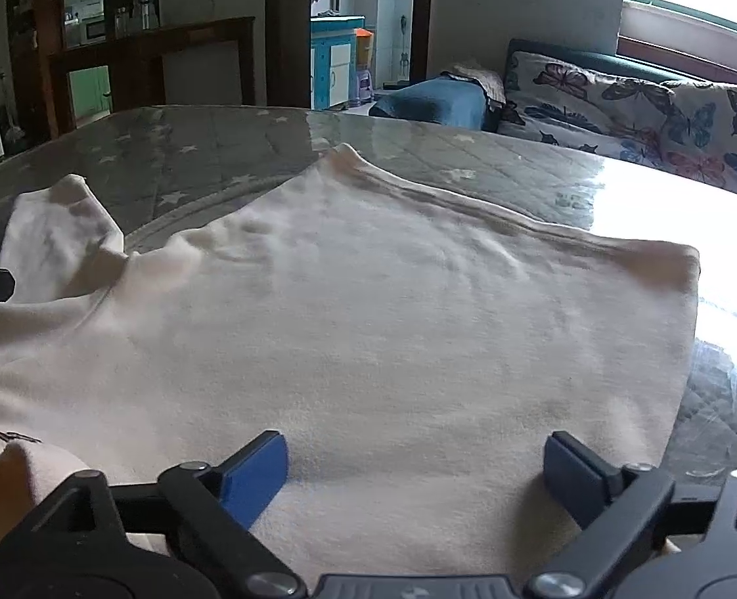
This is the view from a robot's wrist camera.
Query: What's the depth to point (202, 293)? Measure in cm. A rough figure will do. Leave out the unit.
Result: 25
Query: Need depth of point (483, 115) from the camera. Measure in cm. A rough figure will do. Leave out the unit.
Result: 151
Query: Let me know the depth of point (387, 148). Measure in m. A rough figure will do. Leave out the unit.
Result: 0.46
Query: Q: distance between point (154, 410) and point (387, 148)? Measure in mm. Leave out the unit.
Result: 350
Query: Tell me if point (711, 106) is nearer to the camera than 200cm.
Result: yep
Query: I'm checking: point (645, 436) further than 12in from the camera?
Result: nope
